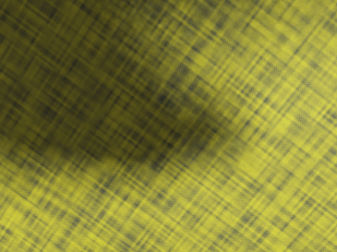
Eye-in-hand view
The depth of the surface at column 87, row 69 is 22.7 cm.
The depth of the surface at column 309, row 24 is 20.7 cm.
The depth of the surface at column 326, row 38 is 20.8 cm.
The depth of the surface at column 232, row 30 is 21.3 cm.
The depth of the surface at column 244, row 145 is 22.3 cm.
